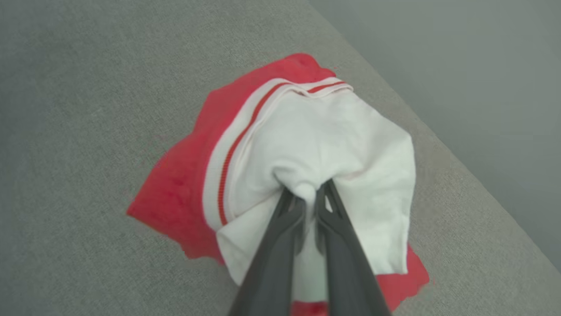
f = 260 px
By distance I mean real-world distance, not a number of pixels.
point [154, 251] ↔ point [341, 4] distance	63 cm
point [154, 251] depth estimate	23 cm
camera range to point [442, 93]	49 cm
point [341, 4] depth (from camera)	59 cm
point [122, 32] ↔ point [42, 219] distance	22 cm
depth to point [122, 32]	31 cm
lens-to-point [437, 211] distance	30 cm
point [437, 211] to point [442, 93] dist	31 cm
